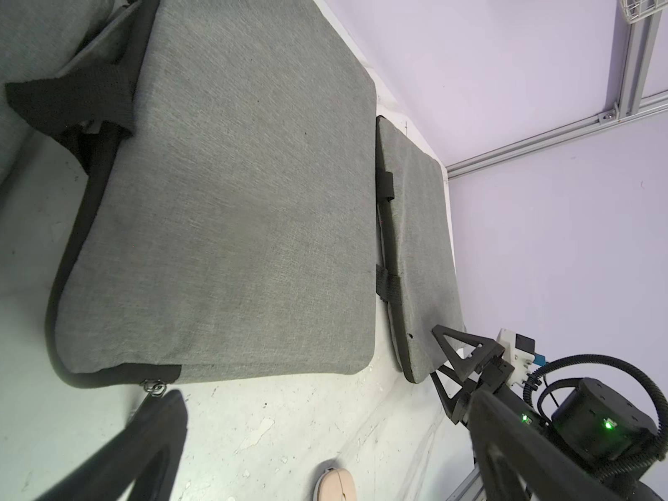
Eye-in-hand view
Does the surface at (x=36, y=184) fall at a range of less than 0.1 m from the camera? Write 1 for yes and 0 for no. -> 0
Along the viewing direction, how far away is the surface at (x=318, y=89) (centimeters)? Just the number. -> 29.5
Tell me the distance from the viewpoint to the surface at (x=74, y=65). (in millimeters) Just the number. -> 147
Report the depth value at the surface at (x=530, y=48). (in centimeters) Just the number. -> 52.9
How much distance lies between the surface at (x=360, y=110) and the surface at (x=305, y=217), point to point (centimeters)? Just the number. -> 20.1
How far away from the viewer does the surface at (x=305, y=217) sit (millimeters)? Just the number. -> 249
